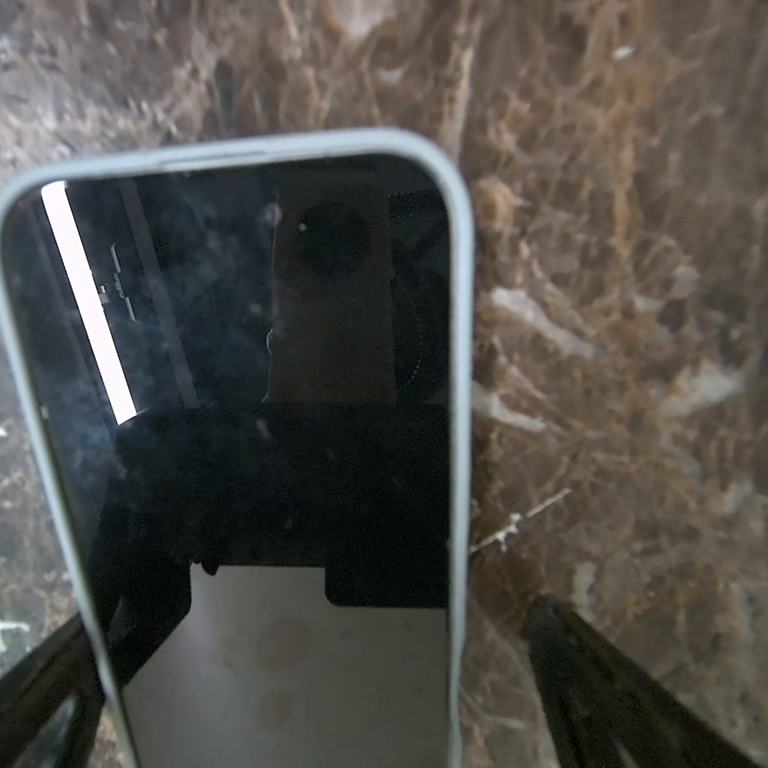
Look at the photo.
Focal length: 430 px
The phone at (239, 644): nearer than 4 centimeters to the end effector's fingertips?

yes

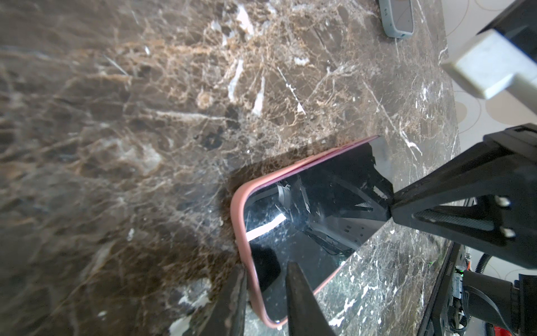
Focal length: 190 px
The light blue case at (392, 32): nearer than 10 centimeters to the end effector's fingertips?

no

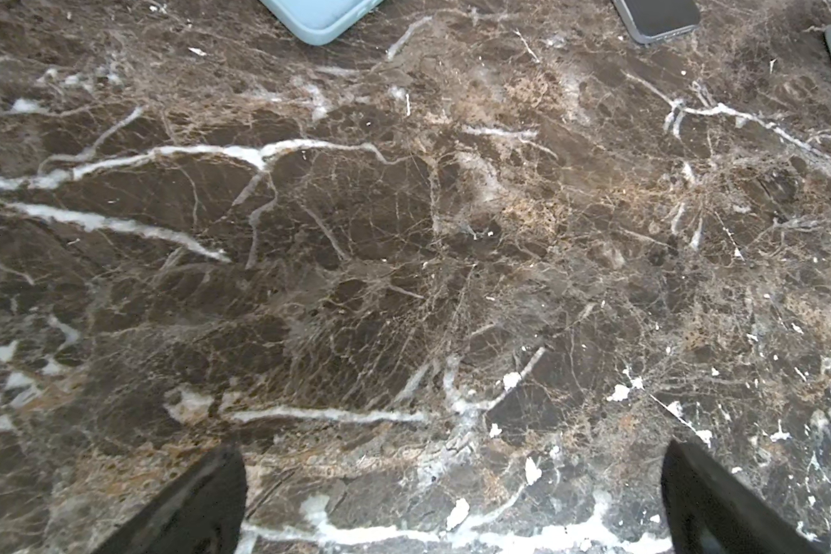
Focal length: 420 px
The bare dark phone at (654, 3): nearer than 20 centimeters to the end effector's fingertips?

no

